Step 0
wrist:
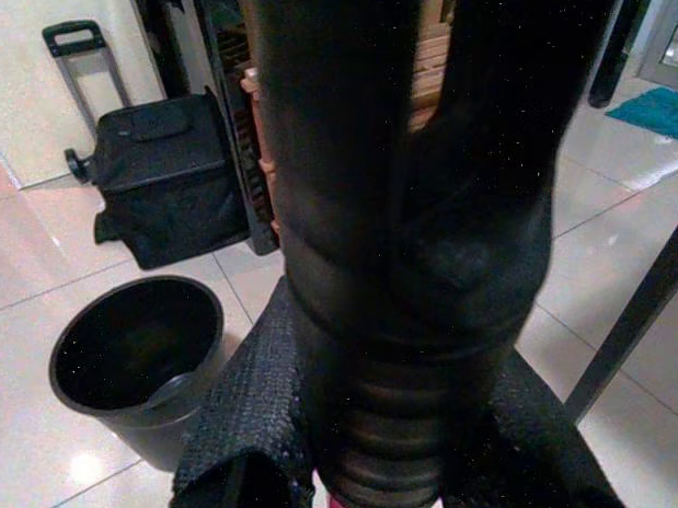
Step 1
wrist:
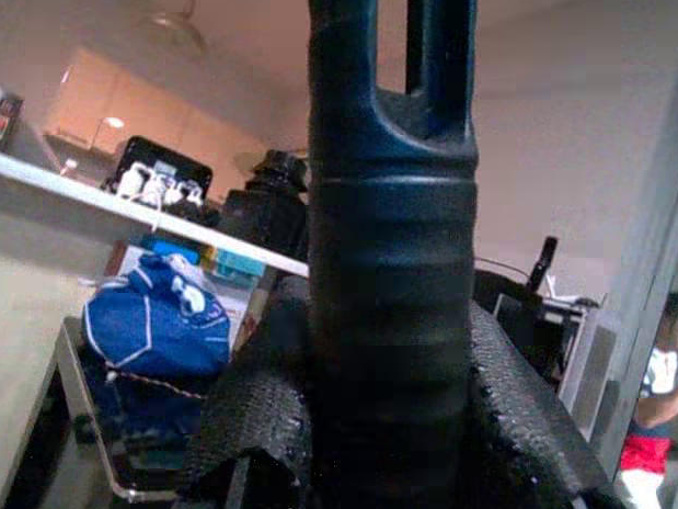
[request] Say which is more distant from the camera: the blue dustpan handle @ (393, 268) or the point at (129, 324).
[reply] The point at (129, 324)
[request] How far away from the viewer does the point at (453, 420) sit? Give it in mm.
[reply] 62 mm
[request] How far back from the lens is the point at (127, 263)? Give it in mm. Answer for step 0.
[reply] 1181 mm
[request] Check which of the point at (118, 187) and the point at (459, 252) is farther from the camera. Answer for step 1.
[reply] The point at (118, 187)
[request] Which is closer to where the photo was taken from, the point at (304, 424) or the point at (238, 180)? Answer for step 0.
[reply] The point at (304, 424)
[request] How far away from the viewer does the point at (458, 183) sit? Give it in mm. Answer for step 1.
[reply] 61 mm
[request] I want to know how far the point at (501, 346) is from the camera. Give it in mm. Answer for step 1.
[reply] 69 mm
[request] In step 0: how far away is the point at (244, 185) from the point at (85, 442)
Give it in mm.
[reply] 604 mm
